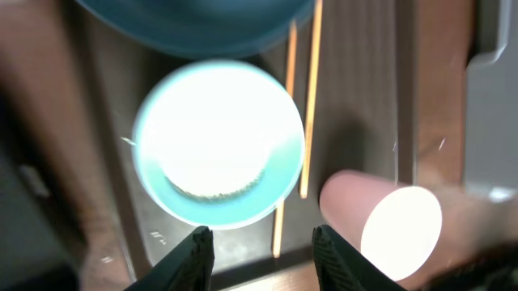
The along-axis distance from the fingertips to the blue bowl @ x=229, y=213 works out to 10 cm.
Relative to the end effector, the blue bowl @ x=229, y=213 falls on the left.
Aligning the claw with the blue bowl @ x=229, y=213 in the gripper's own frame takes 2 cm to the left and 7 cm down.
